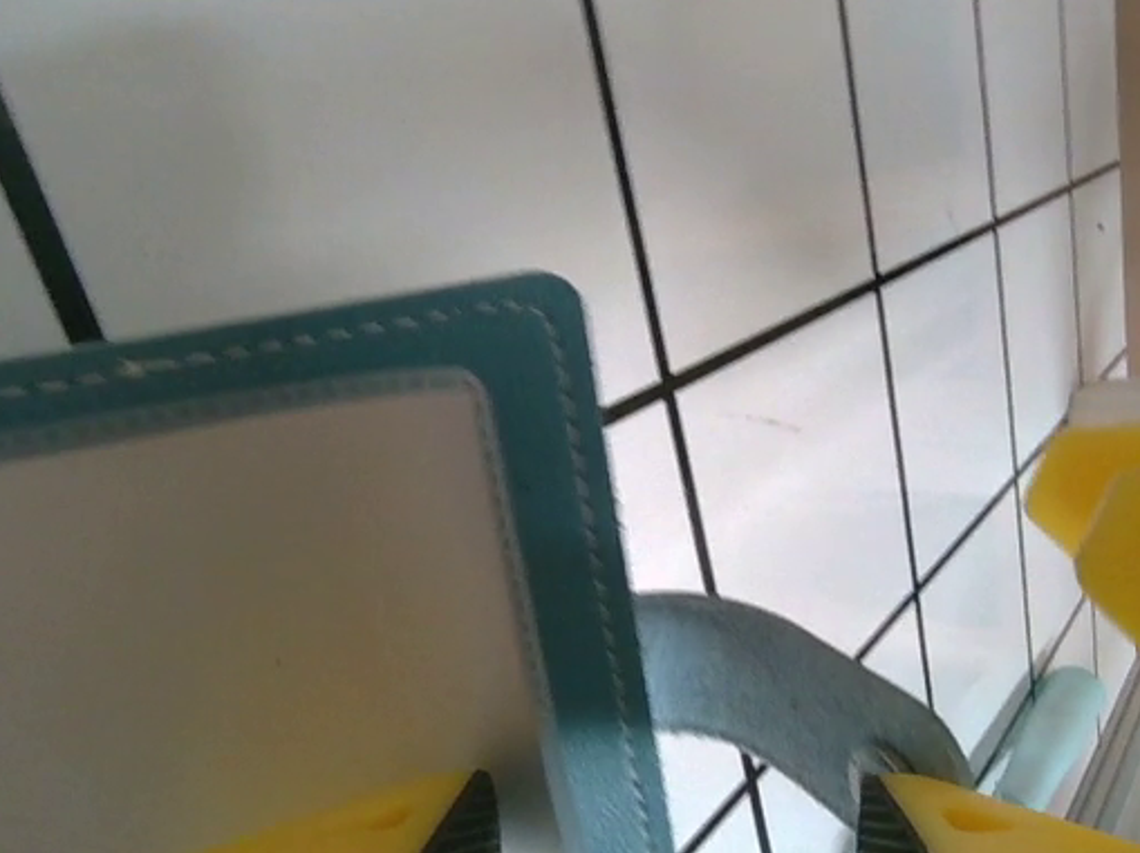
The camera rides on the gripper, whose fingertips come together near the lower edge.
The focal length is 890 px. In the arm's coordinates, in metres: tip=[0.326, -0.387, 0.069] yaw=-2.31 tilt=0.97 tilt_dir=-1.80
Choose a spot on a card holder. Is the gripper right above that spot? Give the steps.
Card holder: pixel (581, 621)
Spot straight below the gripper: (667, 810)
Gap right in the picture ~ -0.012 m
Gap up in the picture ~ 0.023 m
Picture right, in the arm's axes = (cos(yaw), sin(yaw)) = (cos(-2.31), sin(-2.31)) = (-0.674, -0.739)
Picture up, in the arm's axes = (-sin(yaw), cos(yaw)) = (0.739, -0.674)
Move = gap right * picture right + gap up * picture up = -0.012 * (-0.674, -0.739) + 0.023 * (0.739, -0.674) = (0.025, -0.007) m
New position = tip + move = (0.326, -0.387) + (0.025, -0.007) = (0.351, -0.394) m
Length of the move = sqrt(0.025**2 + (-0.007)**2) = 0.026 m
Lined up (within 0.02 m)? 0.026 >= 0.02, so no
